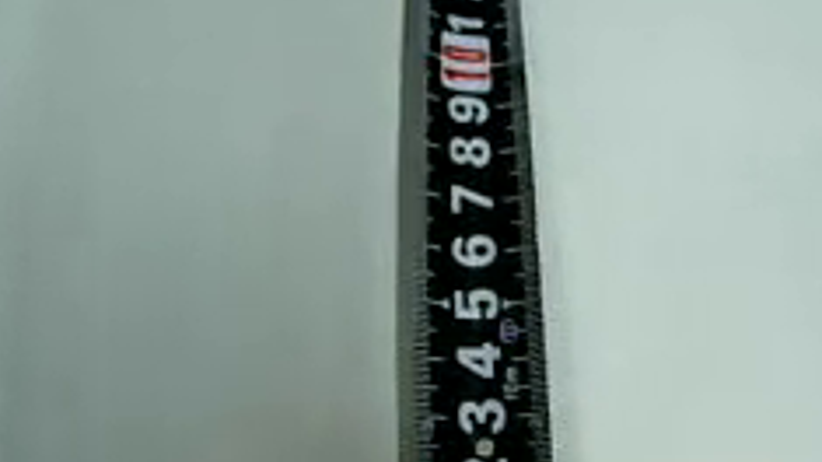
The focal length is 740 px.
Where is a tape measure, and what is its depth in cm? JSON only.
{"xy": [477, 407], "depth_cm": 11.5}
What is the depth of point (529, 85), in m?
0.159
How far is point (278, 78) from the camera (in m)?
0.161
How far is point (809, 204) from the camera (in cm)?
14.8
